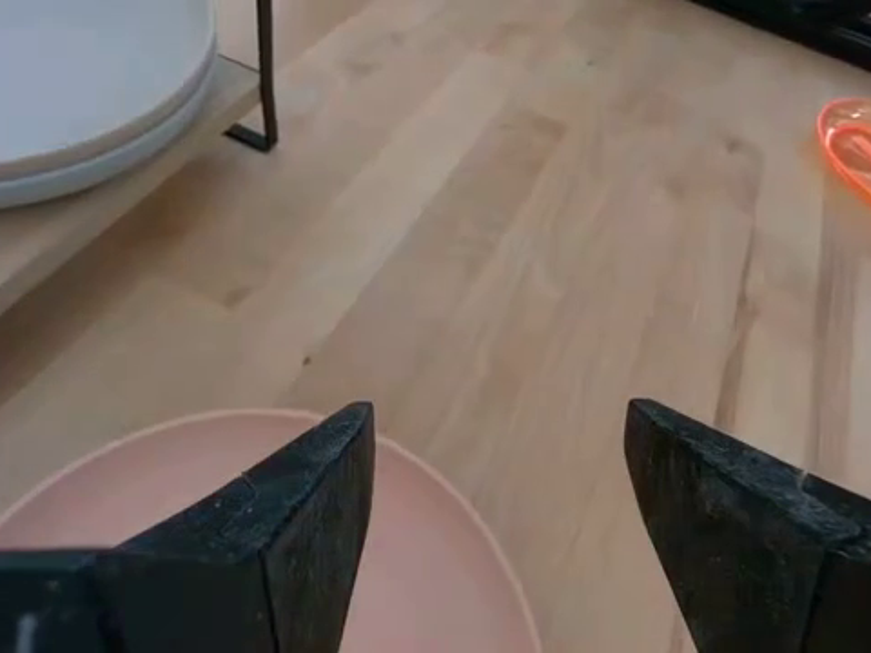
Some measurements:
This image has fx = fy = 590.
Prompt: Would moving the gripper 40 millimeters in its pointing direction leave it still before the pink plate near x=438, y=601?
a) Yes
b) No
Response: a) Yes

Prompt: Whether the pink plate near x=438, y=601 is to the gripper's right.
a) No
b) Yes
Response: a) No

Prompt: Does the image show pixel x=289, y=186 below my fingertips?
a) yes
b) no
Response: b) no

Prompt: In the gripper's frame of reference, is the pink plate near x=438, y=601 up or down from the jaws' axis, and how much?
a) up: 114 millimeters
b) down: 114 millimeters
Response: b) down: 114 millimeters

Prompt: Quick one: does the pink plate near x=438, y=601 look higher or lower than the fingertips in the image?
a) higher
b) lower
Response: b) lower

